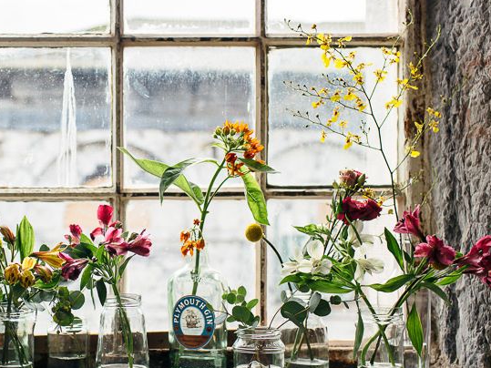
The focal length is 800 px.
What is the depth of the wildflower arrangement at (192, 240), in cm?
145.3
